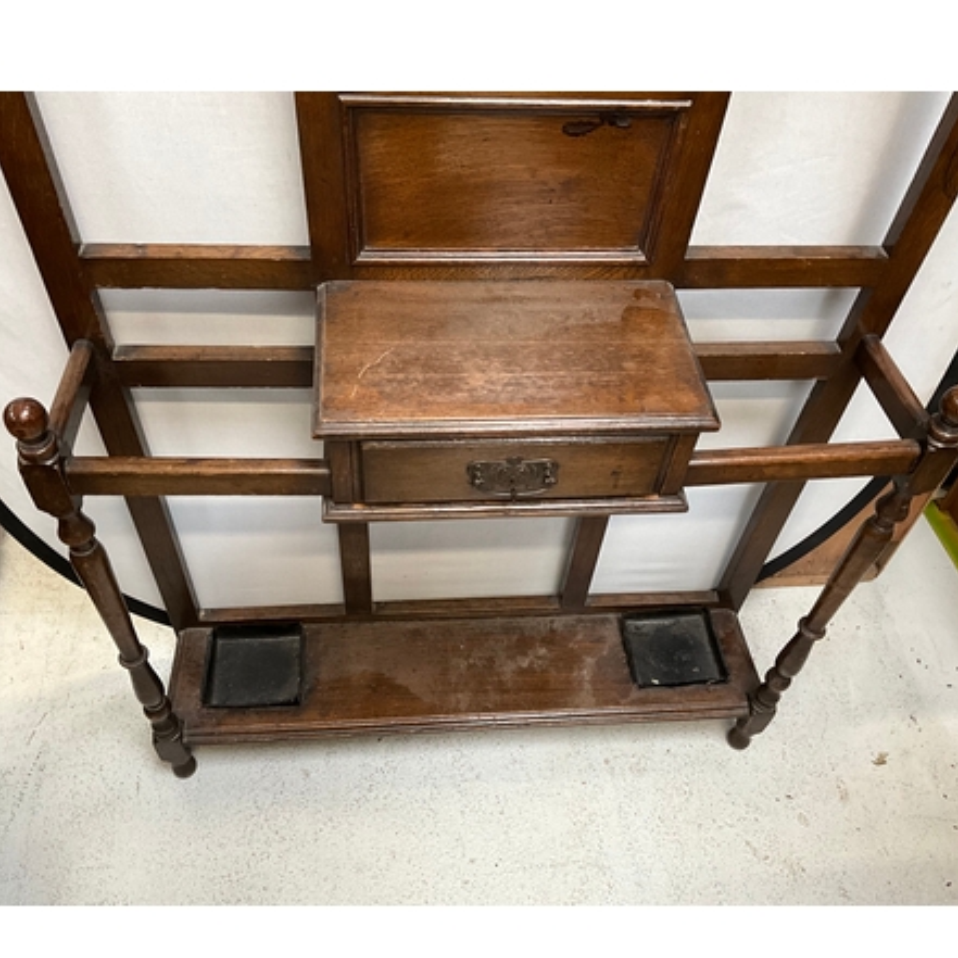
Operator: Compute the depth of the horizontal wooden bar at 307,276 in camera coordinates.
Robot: Roughly 1.66 m.
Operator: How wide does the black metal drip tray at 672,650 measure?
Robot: Roughly 0.16 m.
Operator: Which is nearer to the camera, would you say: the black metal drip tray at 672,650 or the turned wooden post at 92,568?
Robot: The turned wooden post.
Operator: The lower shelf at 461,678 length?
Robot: Roughly 0.87 m.
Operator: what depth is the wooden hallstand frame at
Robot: Roughly 1.67 m.
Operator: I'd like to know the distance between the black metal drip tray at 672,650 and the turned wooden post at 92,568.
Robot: Roughly 0.93 m.
